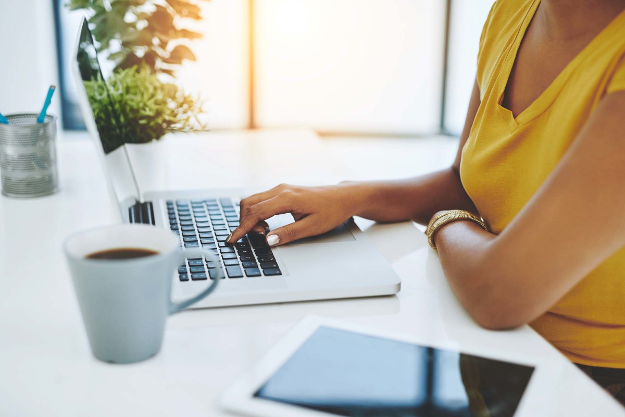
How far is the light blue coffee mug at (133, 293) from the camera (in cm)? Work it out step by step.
Edges: (70, 274), (223, 274)
Real size across the view: about 13.7 cm
Apparent size = 223 - 70 = 153 px
Focal length: about 580 px
Distance = focal length * real size / apparent size = 580 * 13.7 / 153 = 51.9 cm
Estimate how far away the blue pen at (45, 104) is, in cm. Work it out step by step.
Edges: (53, 84), (39, 123)
Real size across the view: about 7.8 cm
Apparent size = sqrt((53 - 39)^2 + (123 - 84)^2) = 41 px
Distance = focal length * real size / apparent size = 580 * 7.8 / 41 = 110.3 cm
